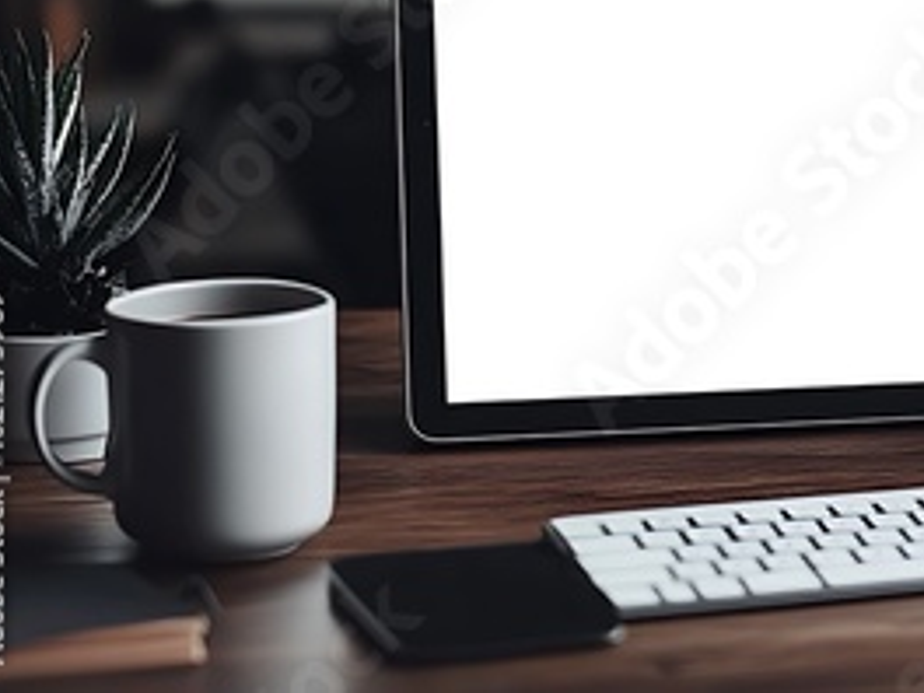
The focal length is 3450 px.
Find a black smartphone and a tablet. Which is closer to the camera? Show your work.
Black smartphone: at (474, 603), depth ≈ 122.2 cm
Tablet: at (810, 134), depth ≈ 146.9 cm
Compare the depths: 122.2 < 146.9
Closer: black smartphone
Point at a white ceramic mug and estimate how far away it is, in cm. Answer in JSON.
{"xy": [211, 418], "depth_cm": 126.5}
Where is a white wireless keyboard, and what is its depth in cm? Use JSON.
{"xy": [904, 540], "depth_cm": 128.3}
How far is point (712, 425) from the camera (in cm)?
143.9
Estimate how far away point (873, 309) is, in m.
1.462
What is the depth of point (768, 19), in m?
1.470
